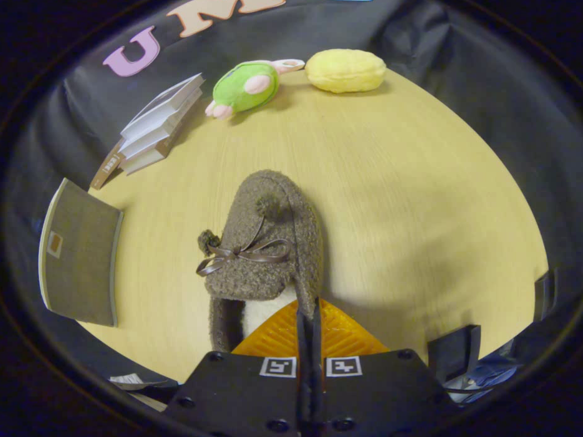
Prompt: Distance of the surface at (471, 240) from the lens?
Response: 16.6 cm.

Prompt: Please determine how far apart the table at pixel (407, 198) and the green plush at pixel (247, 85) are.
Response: 33.3 cm.

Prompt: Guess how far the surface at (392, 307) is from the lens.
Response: 16.1 cm.

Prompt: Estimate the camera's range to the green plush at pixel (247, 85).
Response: 28.2 cm.

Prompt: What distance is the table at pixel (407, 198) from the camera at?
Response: 20.9 cm.

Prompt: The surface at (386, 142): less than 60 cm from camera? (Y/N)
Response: Y.

